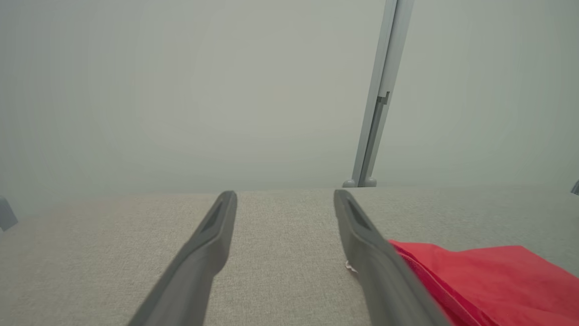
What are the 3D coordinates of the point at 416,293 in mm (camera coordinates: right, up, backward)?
(33, -34, -60)

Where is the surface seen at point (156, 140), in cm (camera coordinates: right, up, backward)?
(-33.6, 5.7, -61.7)

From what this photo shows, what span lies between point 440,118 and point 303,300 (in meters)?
0.75

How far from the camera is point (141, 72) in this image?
56.4 cm

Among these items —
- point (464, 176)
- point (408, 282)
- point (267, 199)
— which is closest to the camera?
point (408, 282)

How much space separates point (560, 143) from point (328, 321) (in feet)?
3.98

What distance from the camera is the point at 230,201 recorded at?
0.10m

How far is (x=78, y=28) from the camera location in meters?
0.51

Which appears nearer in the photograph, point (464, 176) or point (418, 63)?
point (418, 63)

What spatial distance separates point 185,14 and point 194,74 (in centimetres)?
12.3

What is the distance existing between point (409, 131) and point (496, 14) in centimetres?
38.6

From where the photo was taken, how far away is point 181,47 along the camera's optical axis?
56.5cm

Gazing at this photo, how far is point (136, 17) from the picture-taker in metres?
0.53

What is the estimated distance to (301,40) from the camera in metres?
0.61

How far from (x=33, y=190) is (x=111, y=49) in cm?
42.3

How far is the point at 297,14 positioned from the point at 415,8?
314 mm

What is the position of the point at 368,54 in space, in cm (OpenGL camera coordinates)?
(20.6, 28.5, -65.5)

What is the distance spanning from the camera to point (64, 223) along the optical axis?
0.32m

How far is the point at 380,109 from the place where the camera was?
0.72 metres

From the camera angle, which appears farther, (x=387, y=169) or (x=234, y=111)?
(x=387, y=169)

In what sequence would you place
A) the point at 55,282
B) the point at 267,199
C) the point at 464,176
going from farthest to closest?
the point at 464,176
the point at 267,199
the point at 55,282

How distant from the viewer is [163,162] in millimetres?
638
